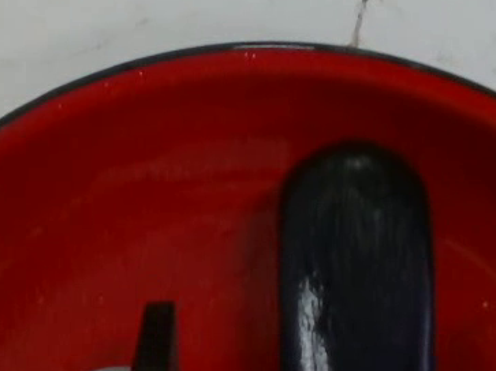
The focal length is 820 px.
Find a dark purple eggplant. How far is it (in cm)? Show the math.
Position in the image: (355, 278)
Edge pixels: (280, 299), (433, 299)
Apparent span = 433 - 280 = 153 px
Actual span ≈ 3.5 cm
Depth = focal length · actual span / apparent span = 820 · 3.5 / 153 = 18.8 cm
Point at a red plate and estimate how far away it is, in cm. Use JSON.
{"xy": [60, 225], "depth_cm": 23.2}
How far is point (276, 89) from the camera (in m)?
0.220
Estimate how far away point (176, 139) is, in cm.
23.0
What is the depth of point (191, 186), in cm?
23.3
